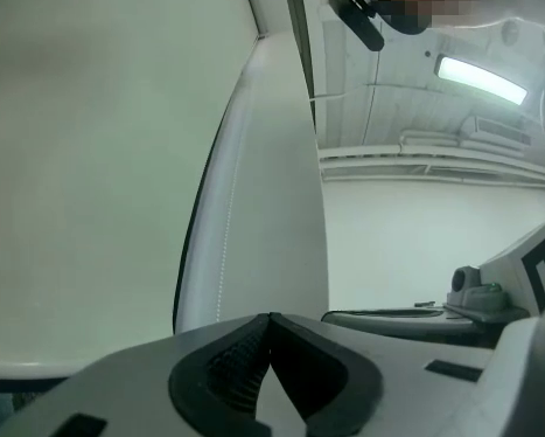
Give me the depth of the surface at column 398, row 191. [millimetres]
1809 millimetres, roughly.
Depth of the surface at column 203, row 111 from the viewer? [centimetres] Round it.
30 centimetres.
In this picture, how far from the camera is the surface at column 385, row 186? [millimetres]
The depth is 1866 millimetres.
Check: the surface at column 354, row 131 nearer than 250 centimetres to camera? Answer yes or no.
yes
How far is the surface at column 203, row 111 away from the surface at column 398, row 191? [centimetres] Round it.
My estimate is 219 centimetres.
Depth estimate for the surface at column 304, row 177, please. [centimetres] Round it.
Approximately 29 centimetres.
